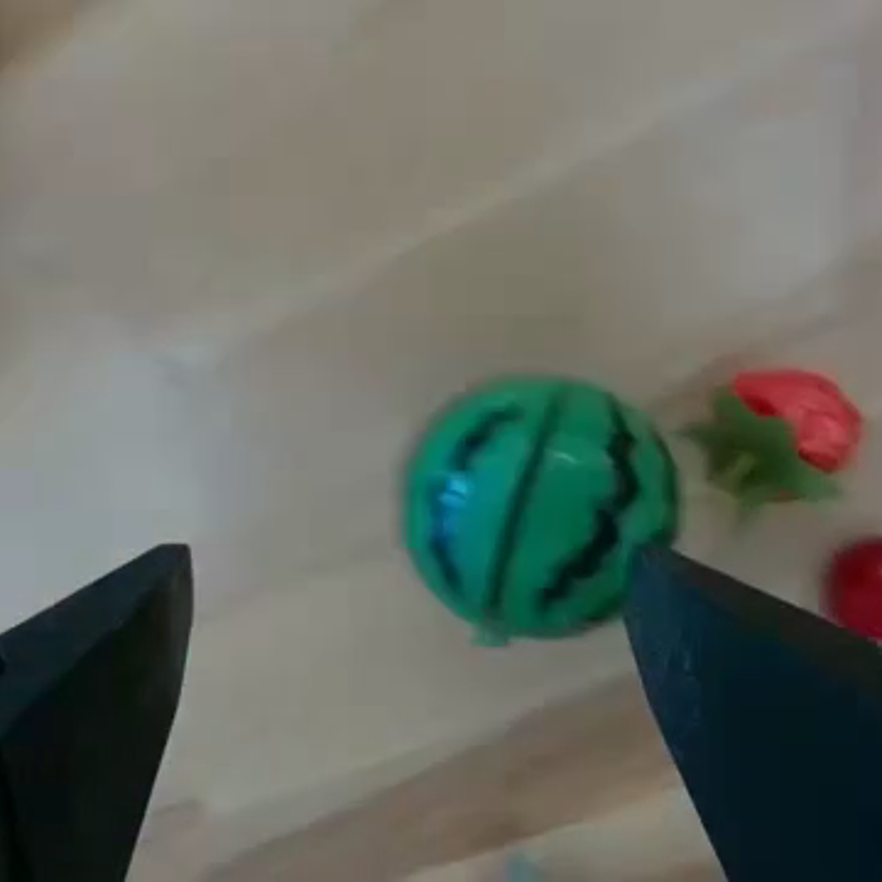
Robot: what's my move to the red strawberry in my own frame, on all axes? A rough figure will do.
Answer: Right 88 millimeters, up 0 millimeters, forward 74 millimeters
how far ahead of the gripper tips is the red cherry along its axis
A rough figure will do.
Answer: 78 millimeters
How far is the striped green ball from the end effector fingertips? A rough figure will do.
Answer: 58 millimeters
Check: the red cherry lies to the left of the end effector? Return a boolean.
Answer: False
